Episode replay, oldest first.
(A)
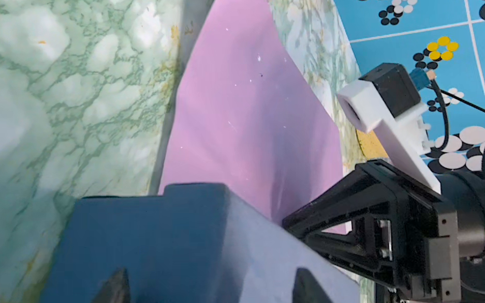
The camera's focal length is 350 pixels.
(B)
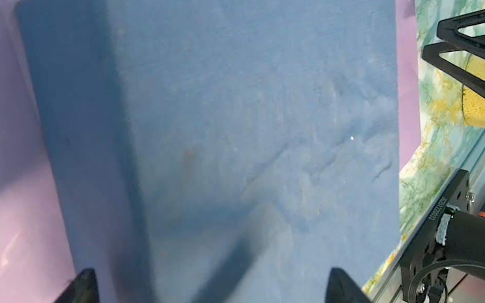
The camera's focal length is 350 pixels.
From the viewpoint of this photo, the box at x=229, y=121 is 9.5 cm away.
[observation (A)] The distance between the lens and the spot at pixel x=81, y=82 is 14.6 cm.
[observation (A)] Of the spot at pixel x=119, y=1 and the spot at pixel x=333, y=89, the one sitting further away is the spot at pixel x=333, y=89.
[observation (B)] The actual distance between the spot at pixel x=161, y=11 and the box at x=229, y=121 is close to 3.4 cm.
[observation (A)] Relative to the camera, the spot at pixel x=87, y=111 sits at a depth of 14.8 cm.
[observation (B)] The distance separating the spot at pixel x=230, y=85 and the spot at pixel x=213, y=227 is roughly 3.6 cm.
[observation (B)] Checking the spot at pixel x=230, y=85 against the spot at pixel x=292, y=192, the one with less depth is the spot at pixel x=230, y=85.
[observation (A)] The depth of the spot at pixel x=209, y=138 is 22.4 cm.
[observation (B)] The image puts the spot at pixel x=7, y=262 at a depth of 12.8 cm.
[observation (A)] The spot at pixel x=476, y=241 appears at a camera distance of 26.3 cm.
